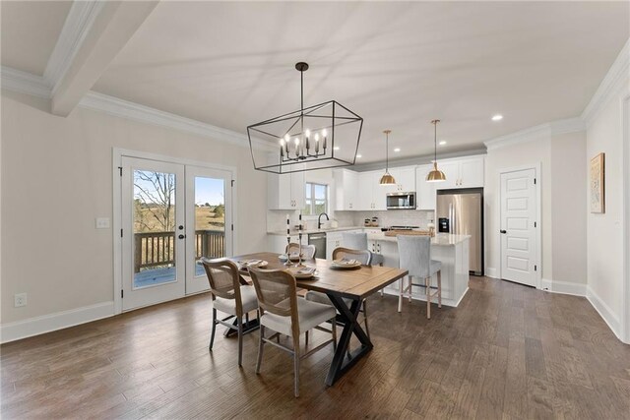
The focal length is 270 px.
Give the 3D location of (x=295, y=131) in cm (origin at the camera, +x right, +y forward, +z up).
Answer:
(-34, 480, 138)

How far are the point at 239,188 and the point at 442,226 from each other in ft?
13.7

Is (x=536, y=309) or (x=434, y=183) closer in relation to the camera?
(x=536, y=309)

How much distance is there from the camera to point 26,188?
9.33 ft

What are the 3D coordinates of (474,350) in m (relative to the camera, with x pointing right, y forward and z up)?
(1.48, 2.53, -1.30)

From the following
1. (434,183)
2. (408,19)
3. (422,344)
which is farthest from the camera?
(434,183)

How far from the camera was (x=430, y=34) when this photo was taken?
2.13 m

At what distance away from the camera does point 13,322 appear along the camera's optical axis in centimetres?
276

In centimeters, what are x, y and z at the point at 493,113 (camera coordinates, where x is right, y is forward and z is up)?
(251, 385, 136)

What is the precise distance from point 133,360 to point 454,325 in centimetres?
324

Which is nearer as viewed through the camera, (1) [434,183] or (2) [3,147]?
(2) [3,147]

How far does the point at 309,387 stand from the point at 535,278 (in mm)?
4475

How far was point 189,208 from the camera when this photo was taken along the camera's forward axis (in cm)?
416

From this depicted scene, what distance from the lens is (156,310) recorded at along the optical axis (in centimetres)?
359

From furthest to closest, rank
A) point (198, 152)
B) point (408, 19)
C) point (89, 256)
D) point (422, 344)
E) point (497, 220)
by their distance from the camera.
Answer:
point (497, 220)
point (198, 152)
point (89, 256)
point (422, 344)
point (408, 19)

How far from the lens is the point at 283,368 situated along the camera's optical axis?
2270mm

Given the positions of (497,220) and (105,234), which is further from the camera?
(497,220)

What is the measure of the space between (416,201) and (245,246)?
408 cm

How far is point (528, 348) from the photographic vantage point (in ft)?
8.39

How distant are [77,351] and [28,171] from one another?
1914mm

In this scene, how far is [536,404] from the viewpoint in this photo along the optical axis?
5.99ft

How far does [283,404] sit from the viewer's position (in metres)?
1.84

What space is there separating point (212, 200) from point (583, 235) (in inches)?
225
